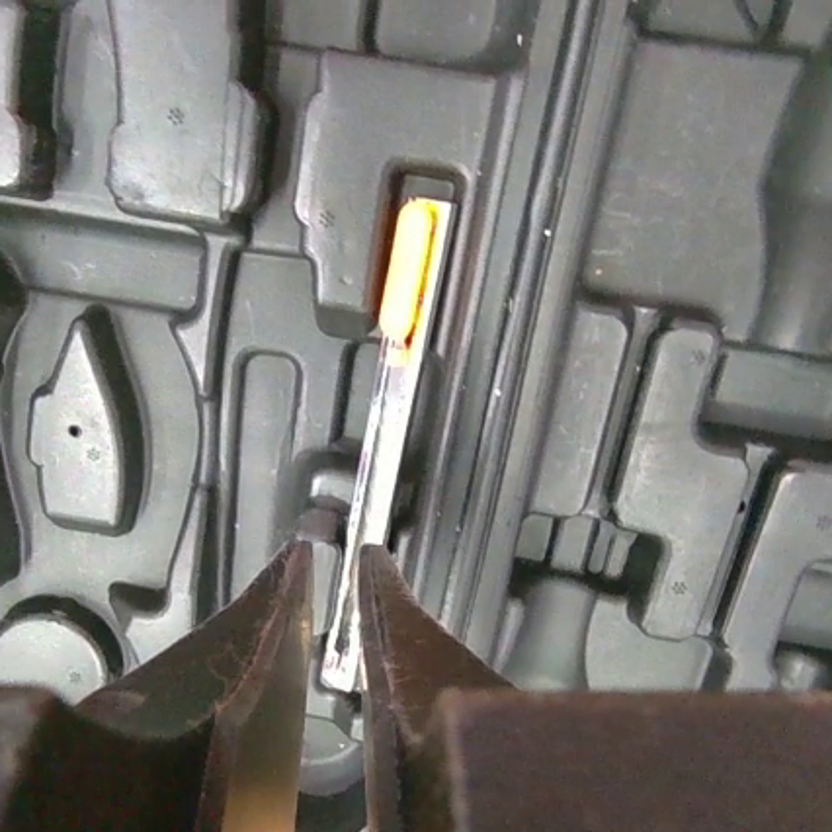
[request] Give the distance from the end effector fingertips to the screwdriver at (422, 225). Round it.
[reply] 7 cm
[request] Check whether the black case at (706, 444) sits less than 13 cm away from the jaw tips.
[reply] Yes
